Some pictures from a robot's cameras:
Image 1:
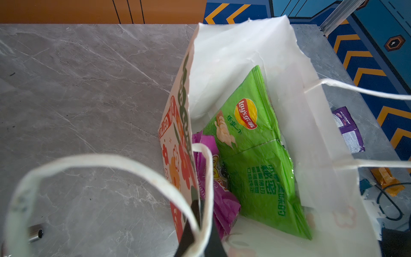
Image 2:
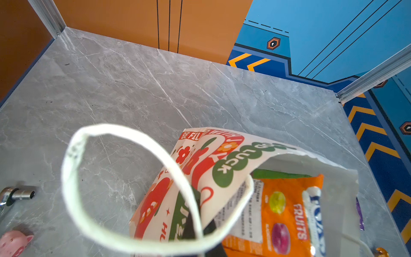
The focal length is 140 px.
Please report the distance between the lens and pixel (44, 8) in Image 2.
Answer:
44.3 cm
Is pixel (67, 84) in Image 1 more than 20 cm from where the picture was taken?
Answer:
yes
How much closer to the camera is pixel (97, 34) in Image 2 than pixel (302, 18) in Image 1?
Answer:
10.1 cm
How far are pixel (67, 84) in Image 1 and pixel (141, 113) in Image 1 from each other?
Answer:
19.0 cm
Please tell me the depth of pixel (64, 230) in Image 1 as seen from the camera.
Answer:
26.4 cm
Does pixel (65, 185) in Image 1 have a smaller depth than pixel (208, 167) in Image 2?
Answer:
no
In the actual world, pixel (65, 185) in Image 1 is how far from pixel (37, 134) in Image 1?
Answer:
12.3 cm
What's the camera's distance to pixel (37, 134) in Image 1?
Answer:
30.6 cm
